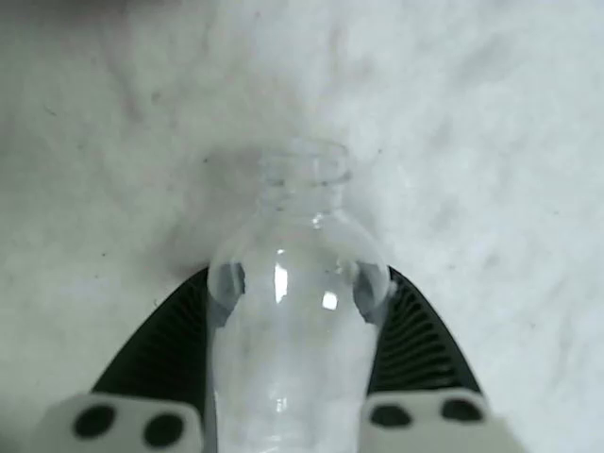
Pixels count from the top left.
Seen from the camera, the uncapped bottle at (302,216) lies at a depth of 137 mm.
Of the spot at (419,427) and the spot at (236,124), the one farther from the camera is the spot at (236,124).
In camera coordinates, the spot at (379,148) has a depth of 131 mm.
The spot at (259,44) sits 120 mm from the camera.
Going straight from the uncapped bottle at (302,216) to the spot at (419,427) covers 74 mm.
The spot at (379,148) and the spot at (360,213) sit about 22 mm from each other.
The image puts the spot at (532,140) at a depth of 134 mm.
